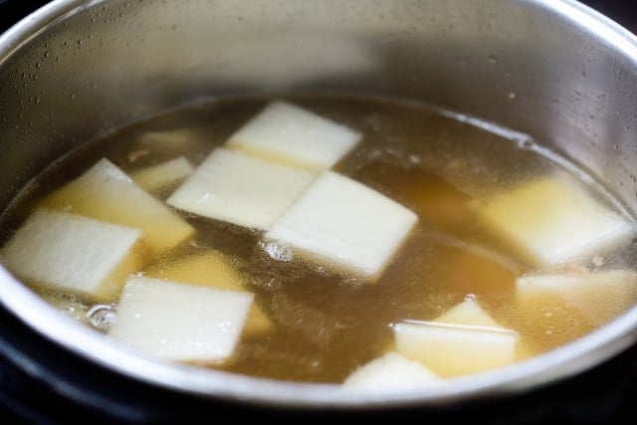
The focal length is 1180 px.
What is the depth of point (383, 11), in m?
0.40
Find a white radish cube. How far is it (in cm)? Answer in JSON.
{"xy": [553, 220], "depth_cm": 36.4}
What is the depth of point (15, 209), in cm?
36.0
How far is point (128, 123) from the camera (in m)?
0.40
